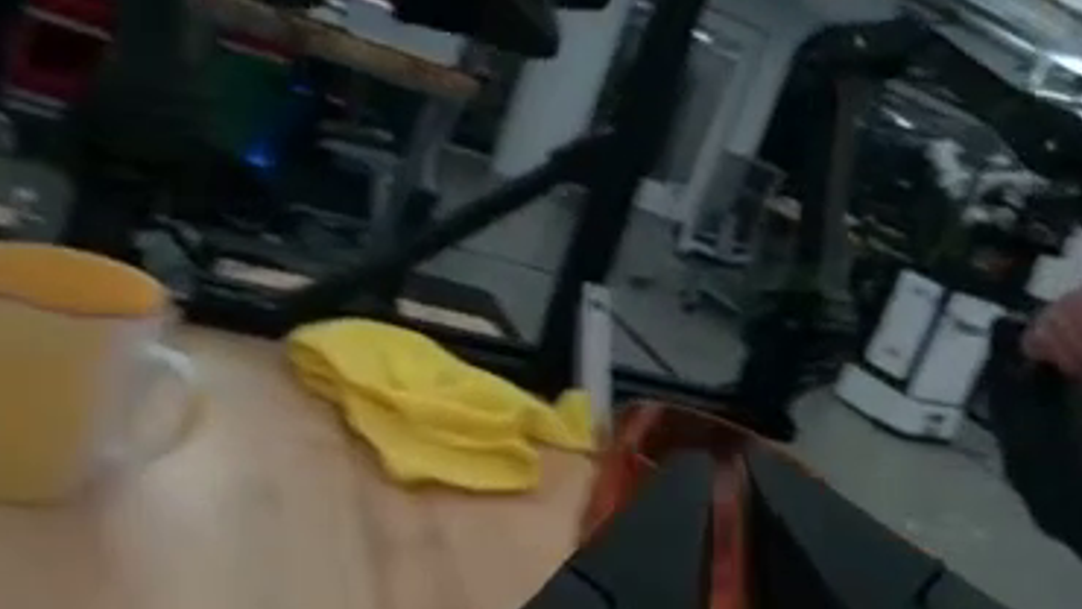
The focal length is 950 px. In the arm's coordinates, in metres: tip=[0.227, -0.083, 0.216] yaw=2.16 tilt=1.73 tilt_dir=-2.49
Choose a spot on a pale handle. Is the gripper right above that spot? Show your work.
Pale handle: at (165, 367)
Going straight down, the gripper lands: below the picture
Error right in the picture: about -0.204 m
Error up in the picture: about 0.332 m
Picture right, in the arm's axes = (cos(yaw), sin(yaw)) = (cos(2.16), sin(2.16)) = (-0.556, 0.831)
Picture up, in the arm's axes = (-sin(yaw), cos(yaw)) = (-0.831, -0.556)
Move = error right * picture right + error up * picture up = -0.204 * (-0.556, 0.831) + 0.332 * (-0.831, -0.556) = (-0.162, -0.354) m
Goal = tip + move = (0.227, -0.083) + (-0.162, -0.354) = (0.065, -0.437) m
Length of the move = sqrt((-0.162)^2 + (-0.354)^2) = 0.389 m
Lined up (within 0.02 m)? 0.389 >= 0.02, so no
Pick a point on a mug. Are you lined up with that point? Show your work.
Mug: at (62, 358)
Going straight down, the gripper lands: below the picture
Error right in the picture: about -0.232 m
Error up in the picture: about 0.294 m
Picture right, in the arm's axes = (cos(yaw), sin(yaw)) = (cos(2.16), sin(2.16)) = (-0.556, 0.831)
Picture up, in the arm's axes = (-sin(yaw), cos(yaw)) = (-0.831, -0.556)
Move = error right * picture right + error up * picture up = -0.232 * (-0.556, 0.831) + 0.294 * (-0.831, -0.556) = (-0.115, -0.356) m
Goal = tip + move = (0.227, -0.083) + (-0.115, -0.356) = (0.112, -0.439) m
Length of the move = sqrt((-0.115)^2 + (-0.356)^2) = 0.374 m
Lined up (within 0.02 m)? 0.374 >= 0.02, so no
